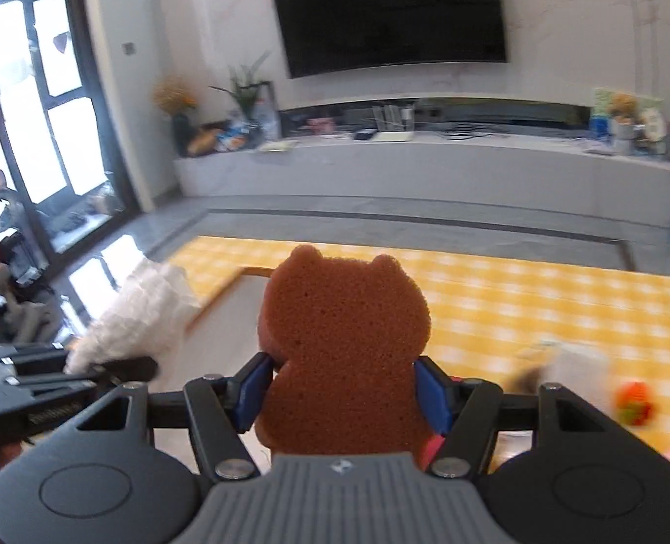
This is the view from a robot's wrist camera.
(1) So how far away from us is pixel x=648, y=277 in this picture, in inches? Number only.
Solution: 18.6
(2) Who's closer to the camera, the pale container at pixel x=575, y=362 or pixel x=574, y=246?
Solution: pale container at pixel x=575, y=362
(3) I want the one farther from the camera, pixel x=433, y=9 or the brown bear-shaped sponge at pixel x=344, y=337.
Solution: pixel x=433, y=9
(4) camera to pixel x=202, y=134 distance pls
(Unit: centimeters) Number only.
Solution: 229.6
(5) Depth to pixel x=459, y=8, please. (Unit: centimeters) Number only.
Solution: 128.6
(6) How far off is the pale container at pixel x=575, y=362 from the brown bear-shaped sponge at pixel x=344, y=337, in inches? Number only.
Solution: 13.4
